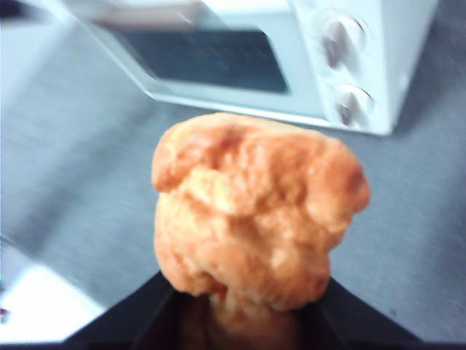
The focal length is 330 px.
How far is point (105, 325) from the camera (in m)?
0.072
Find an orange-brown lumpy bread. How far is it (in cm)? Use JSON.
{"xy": [255, 212], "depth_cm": 7.2}
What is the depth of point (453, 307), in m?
0.270
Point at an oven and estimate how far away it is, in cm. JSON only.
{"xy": [291, 57], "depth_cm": 29.7}
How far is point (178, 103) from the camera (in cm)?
50.9
